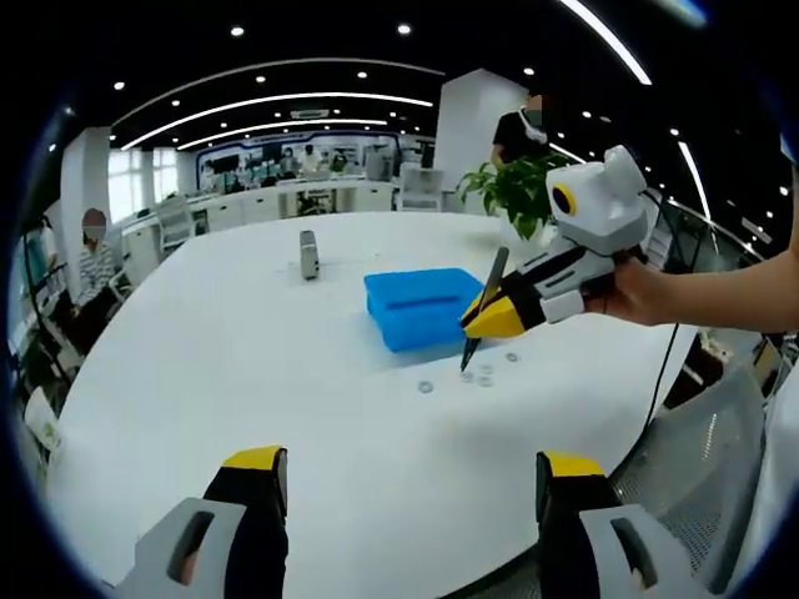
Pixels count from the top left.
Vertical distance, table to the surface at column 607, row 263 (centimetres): 17.4
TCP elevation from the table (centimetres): 9.7
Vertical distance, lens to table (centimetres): 20.9
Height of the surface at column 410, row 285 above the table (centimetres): 3.2
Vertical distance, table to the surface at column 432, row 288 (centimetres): 2.3
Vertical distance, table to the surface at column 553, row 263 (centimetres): 15.1
